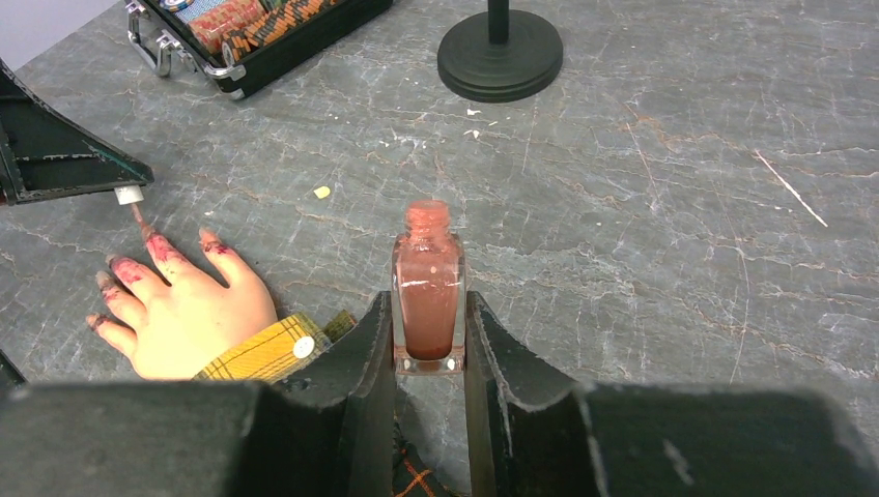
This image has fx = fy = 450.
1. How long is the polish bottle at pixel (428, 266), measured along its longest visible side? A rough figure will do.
It measures roughly 5 centimeters.
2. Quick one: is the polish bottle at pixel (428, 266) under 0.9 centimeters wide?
no
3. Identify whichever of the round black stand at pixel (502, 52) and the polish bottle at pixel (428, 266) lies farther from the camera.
The round black stand is more distant.
